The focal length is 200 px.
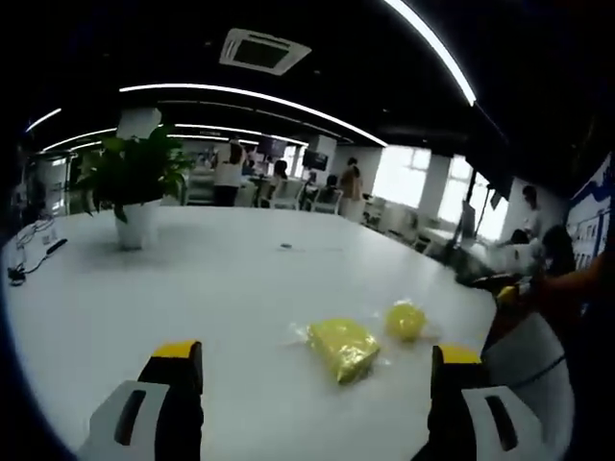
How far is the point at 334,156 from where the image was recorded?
6.716 metres

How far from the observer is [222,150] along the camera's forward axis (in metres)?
2.224

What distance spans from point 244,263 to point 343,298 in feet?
0.815

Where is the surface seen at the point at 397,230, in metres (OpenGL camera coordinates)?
(1.990, 0.529, -4.824)

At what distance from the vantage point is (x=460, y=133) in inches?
112.61

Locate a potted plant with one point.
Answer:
(135, 178)

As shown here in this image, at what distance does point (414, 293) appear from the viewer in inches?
20.45

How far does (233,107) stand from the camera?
3837 millimetres

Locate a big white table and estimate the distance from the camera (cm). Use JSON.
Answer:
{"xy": [192, 288], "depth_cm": 33.0}

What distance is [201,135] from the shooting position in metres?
4.939

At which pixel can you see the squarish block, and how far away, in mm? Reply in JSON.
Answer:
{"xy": [342, 347], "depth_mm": 239}

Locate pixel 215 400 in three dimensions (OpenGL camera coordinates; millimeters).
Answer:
(-112, -164, -157)

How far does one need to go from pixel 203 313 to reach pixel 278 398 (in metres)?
0.182

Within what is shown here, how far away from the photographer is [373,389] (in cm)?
21.9

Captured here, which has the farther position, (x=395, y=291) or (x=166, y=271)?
(x=395, y=291)

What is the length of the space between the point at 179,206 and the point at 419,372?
10.712ft

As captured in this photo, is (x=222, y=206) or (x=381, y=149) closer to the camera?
(x=222, y=206)

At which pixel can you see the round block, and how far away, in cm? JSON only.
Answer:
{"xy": [405, 320], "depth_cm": 31.9}

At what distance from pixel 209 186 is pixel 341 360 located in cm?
321.4

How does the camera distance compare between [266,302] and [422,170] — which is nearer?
[266,302]

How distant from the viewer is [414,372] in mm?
253
